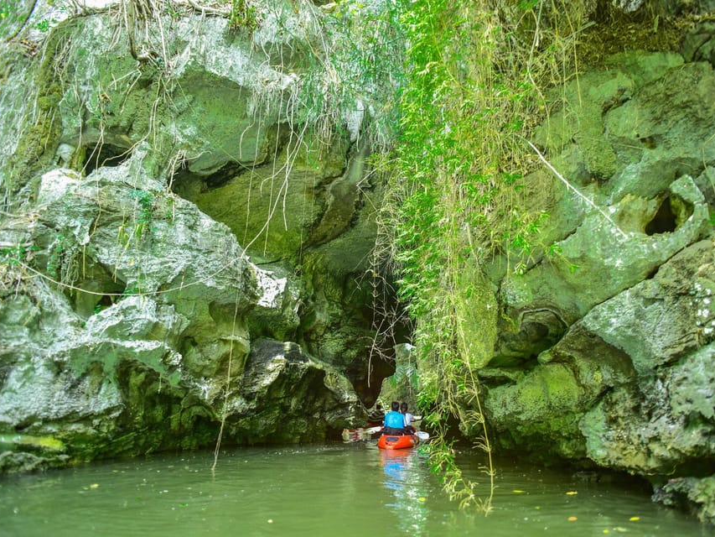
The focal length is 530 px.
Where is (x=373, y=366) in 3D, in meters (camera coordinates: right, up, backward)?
(0.42, -2.55, -13.84)

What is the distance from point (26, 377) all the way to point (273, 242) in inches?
197

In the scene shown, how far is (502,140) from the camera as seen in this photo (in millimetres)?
5021

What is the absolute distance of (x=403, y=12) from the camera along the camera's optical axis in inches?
222

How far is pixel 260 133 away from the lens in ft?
29.0

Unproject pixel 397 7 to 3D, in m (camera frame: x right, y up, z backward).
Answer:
(0.52, 3.37, -6.85)

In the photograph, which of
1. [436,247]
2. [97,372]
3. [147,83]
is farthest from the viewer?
[147,83]

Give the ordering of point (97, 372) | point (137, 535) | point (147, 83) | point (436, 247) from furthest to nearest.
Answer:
point (147, 83), point (97, 372), point (436, 247), point (137, 535)

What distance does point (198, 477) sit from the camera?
613 centimetres

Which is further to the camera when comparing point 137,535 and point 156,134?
point 156,134

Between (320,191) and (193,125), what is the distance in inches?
97.1

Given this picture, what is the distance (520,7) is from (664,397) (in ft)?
12.8

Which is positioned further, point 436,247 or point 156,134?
point 156,134

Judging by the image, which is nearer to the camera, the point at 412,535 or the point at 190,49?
the point at 412,535

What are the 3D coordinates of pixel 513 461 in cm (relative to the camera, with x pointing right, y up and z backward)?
(219, -271, -740)

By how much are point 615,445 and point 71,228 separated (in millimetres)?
6817

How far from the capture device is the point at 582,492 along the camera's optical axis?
5.38 meters

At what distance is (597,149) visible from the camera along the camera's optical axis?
5.44 meters

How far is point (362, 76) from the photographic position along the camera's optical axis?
7.77m

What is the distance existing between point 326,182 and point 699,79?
19.6ft

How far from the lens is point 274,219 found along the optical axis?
10236 mm

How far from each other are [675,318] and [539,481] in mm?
2508

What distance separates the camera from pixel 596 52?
5.58 m
